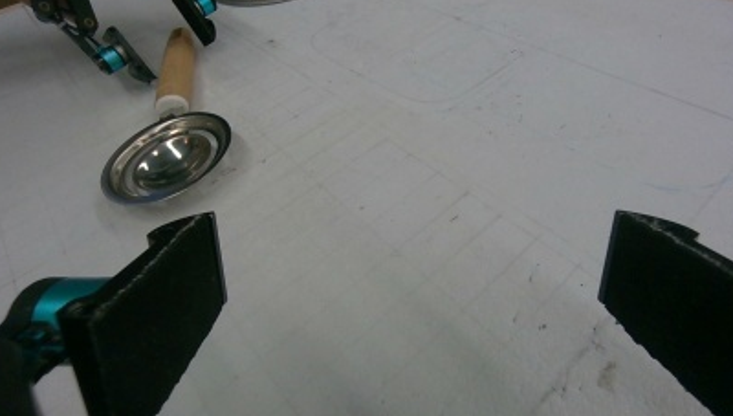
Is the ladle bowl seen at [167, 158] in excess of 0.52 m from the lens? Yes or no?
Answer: No.
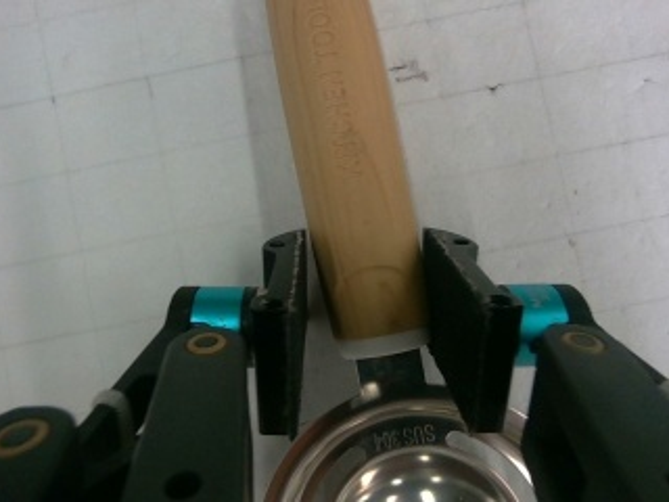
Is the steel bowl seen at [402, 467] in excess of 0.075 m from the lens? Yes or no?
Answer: Yes.
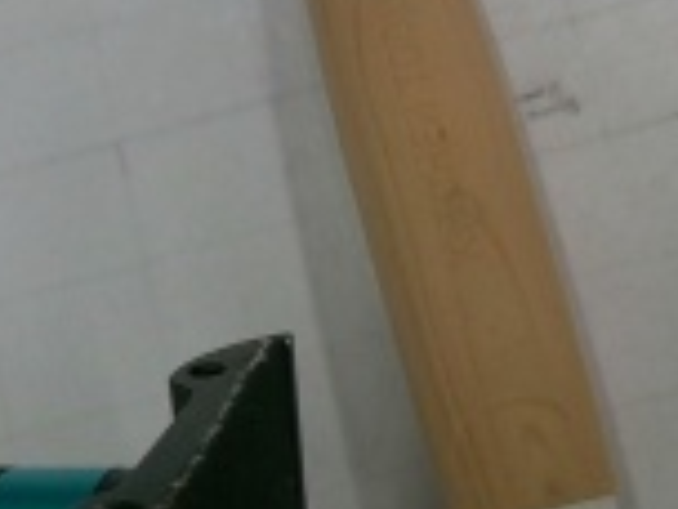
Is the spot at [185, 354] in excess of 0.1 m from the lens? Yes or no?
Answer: Yes.
